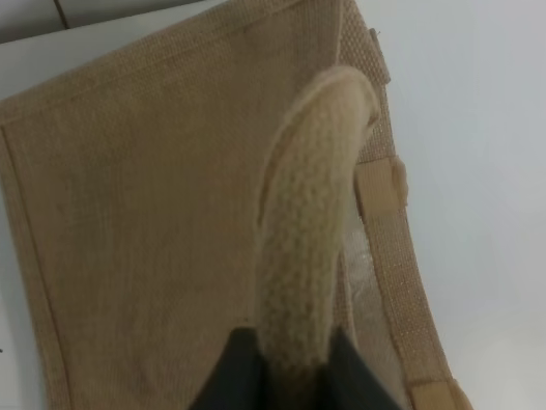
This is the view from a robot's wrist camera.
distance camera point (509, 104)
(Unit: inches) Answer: 17.2 inches
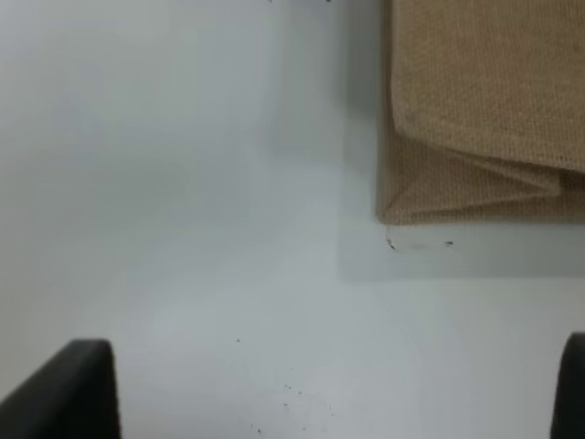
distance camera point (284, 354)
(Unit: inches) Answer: 14.3 inches
